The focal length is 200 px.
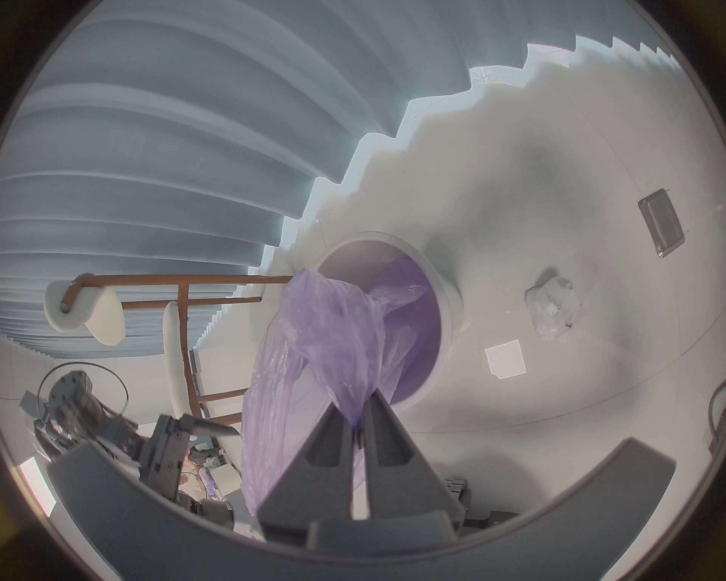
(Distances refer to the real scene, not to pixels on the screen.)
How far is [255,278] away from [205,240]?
0.316 meters

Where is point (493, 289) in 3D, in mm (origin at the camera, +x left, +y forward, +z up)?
(-256, 337, 2)

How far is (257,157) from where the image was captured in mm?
430

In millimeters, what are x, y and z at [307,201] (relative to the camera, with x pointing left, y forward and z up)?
(188, 631, 310)

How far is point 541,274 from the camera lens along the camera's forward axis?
28.1cm

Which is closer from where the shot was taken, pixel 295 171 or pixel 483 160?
pixel 483 160

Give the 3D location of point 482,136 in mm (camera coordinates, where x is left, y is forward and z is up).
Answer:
(-268, 322, 344)

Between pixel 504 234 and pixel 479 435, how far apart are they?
1.404 feet

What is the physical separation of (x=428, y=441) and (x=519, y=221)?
0.537m

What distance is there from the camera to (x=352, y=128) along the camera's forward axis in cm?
44.9

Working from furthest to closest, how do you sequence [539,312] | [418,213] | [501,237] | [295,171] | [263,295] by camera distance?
1. [263,295]
2. [295,171]
3. [418,213]
4. [501,237]
5. [539,312]

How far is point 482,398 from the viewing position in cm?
33.6

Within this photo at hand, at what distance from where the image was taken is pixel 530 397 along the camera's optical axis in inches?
10.87

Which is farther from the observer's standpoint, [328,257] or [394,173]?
[394,173]

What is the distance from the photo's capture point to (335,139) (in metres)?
0.450

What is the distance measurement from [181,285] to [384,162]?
0.646 meters

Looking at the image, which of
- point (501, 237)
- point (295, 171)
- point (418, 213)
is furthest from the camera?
point (295, 171)

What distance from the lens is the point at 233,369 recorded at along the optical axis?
1.207 meters

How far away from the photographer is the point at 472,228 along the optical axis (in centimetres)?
36.0

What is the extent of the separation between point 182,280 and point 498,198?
75.7 centimetres

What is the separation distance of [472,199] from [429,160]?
14.9cm

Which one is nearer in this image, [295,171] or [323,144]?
[323,144]

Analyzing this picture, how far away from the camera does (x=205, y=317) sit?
138.6 centimetres
